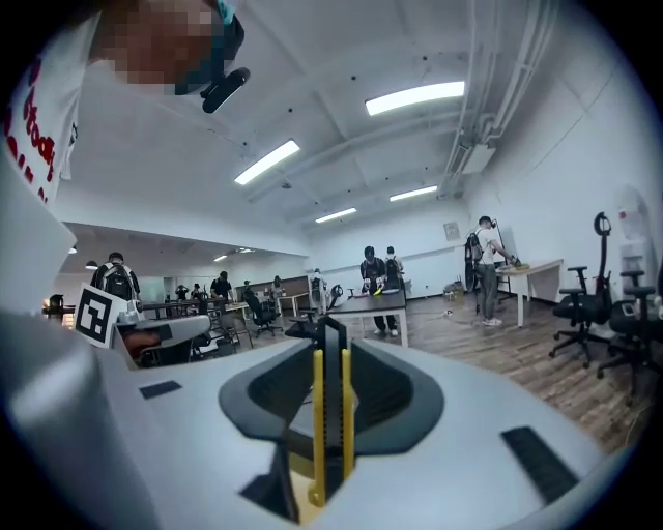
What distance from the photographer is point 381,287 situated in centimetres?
242.9

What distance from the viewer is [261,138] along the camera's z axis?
221.0 centimetres

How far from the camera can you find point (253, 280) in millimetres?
5793

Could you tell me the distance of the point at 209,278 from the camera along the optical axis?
550.7cm

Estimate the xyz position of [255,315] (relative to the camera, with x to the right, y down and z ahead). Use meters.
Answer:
(-1.828, 1.262, 3.475)

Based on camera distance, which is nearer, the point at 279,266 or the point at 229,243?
the point at 229,243

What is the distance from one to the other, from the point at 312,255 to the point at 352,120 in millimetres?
4600

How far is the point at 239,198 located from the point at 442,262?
6092 millimetres

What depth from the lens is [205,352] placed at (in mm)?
2058

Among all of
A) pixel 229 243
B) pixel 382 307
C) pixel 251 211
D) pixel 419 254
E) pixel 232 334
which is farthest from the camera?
pixel 419 254

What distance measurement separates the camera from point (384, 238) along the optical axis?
497.0 centimetres

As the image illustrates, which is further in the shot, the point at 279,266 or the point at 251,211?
the point at 279,266

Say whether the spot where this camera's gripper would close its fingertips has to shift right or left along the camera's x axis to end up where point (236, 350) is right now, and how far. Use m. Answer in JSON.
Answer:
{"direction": "left", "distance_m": 1.774}

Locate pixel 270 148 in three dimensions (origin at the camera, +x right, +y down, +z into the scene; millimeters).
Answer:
(-1140, -2182, 2479)

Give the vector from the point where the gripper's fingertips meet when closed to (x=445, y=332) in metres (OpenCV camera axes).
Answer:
(1.763, 1.013, 1.856)

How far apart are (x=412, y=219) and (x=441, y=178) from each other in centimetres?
171.9

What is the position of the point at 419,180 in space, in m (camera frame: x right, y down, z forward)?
(2.235, -2.100, 3.403)

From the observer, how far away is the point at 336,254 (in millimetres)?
5644

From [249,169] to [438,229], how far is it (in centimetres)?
514.5

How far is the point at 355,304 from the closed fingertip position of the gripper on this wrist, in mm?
1797

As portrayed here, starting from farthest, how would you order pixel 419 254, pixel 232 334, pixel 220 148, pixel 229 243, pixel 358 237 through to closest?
pixel 358 237, pixel 419 254, pixel 229 243, pixel 232 334, pixel 220 148

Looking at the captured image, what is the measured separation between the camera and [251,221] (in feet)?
12.443

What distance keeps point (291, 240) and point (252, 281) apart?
2.411 m

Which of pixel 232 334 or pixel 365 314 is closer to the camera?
pixel 365 314

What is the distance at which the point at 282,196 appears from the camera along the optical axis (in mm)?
3969

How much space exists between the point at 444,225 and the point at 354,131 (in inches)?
150.70

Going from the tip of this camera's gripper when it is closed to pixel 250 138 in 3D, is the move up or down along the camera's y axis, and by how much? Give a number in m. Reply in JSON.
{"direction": "up", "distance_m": 2.268}
